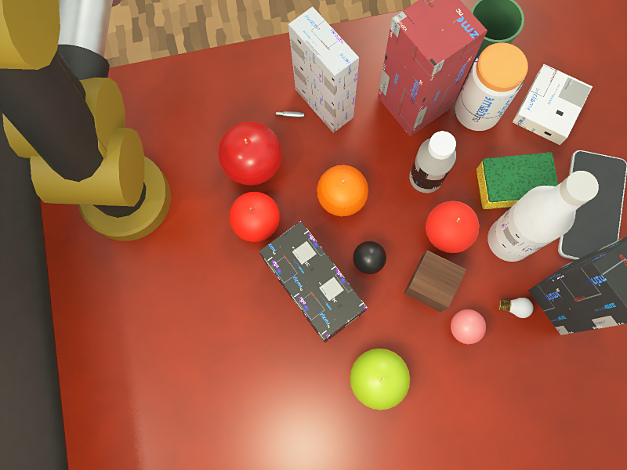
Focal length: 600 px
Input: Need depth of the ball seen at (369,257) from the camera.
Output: 75.1 centimetres.
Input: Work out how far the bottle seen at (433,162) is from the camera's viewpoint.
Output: 71.9 centimetres.
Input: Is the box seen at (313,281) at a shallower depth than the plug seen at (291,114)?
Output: Yes.
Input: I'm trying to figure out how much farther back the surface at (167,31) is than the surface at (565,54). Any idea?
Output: 79.9 centimetres.
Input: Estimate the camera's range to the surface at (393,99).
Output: 79.9 centimetres.
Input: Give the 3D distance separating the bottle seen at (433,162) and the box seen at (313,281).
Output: 20.2 centimetres.
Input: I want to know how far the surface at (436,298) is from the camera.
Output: 72.7 centimetres.
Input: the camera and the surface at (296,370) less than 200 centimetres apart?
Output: Yes.
